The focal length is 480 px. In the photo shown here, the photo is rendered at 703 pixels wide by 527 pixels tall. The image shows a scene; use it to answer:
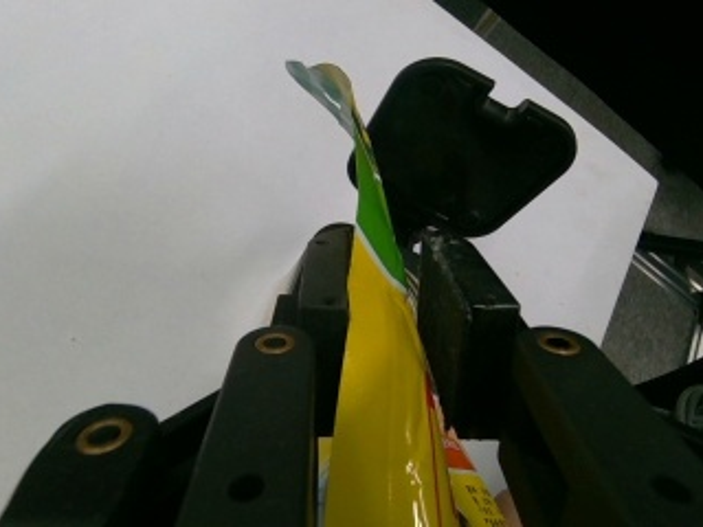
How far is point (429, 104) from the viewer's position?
6.75 inches

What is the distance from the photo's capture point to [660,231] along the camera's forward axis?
1.26m

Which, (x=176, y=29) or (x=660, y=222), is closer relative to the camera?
(x=176, y=29)

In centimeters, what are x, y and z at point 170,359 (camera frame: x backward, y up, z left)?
(-24.9, -5.1, 9.6)

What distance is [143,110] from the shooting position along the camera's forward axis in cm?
28.6

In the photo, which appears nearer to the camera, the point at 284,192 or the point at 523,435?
the point at 523,435

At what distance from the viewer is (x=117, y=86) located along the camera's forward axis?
285 mm

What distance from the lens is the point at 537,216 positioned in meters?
0.36

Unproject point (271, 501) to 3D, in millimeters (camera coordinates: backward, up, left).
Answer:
(-48, -24, 8)

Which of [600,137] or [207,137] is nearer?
[207,137]

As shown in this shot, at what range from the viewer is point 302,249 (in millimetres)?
292

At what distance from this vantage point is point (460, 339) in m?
0.08

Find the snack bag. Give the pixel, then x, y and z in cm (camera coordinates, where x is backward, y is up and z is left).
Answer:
(378, 418), at (-8.1, -2.6, -0.5)

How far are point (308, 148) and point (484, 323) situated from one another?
0.26m

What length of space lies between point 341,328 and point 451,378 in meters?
0.02

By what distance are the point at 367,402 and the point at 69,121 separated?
0.890ft

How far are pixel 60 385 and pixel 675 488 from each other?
0.25 meters

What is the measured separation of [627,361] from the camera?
3.736ft
